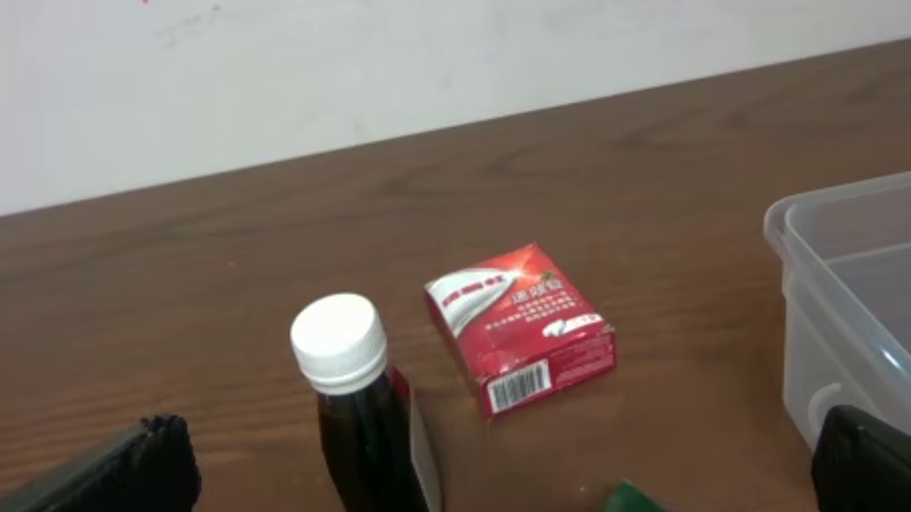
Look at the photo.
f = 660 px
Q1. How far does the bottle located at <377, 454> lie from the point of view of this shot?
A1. The bottle located at <377, 454> sits about 23.1 centimeters away.

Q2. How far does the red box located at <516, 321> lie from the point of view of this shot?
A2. The red box located at <516, 321> sits about 32.2 centimeters away.

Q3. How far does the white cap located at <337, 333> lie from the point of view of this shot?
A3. The white cap located at <337, 333> sits about 22.0 centimeters away.

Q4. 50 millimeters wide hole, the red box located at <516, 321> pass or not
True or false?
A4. False.

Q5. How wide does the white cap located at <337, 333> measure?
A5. Close to 2.8 centimeters.

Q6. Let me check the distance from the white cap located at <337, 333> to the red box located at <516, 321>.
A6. My estimate is 12.2 centimeters.

